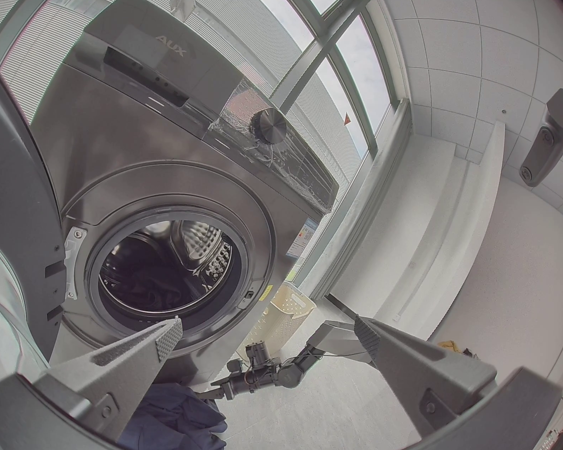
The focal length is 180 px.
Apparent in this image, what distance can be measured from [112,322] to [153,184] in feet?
0.882

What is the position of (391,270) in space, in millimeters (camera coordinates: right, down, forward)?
(1390, 564, 2123)

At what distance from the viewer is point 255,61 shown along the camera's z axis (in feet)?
2.979

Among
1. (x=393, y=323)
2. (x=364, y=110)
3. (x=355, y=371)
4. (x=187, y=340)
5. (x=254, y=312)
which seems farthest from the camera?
(x=393, y=323)

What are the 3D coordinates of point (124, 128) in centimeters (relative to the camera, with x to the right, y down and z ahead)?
(-18.0, -11.5, 15.4)

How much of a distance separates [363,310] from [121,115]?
2.680 meters

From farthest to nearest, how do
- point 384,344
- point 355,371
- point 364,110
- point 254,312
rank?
point 364,110 > point 355,371 > point 254,312 > point 384,344

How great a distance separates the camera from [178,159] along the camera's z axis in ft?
0.708

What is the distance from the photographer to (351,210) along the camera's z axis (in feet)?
6.620

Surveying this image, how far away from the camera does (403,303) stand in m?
2.014

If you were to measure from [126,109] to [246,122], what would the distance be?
6.36 inches

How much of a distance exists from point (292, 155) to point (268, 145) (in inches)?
2.39

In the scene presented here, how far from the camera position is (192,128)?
0.674ft

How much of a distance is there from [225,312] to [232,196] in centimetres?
29.3

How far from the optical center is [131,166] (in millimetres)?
179

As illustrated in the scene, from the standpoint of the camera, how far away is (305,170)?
371 mm

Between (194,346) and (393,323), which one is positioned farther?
(393,323)

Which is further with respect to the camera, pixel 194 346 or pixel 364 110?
pixel 364 110

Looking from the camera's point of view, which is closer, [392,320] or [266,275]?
[266,275]

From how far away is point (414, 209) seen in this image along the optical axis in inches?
83.36

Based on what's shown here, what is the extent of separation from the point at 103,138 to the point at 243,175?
0.204 m

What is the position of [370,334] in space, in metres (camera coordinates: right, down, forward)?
(0.046, 0.054, 0.079)

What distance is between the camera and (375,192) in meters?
2.046
